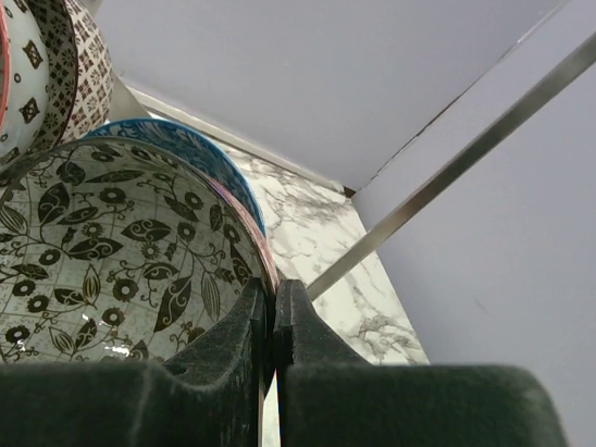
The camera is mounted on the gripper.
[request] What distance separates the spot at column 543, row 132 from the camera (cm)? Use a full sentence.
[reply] From the lens, the spot at column 543, row 132 is about 50.8 centimetres away.
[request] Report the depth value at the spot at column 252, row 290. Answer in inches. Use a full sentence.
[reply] Relative to the camera, the spot at column 252, row 290 sits at a depth of 4.9 inches.
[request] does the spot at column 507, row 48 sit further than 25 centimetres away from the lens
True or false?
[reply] True
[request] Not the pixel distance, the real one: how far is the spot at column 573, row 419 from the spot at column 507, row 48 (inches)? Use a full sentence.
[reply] The 3D distance between the spot at column 573, row 419 and the spot at column 507, row 48 comes to 17.7 inches.
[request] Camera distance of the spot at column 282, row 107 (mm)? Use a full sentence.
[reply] The spot at column 282, row 107 lies at roughly 538 millimetres from the camera.
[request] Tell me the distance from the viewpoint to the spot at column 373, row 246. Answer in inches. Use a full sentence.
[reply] In this image, the depth of the spot at column 373, row 246 is roughly 10.1 inches.
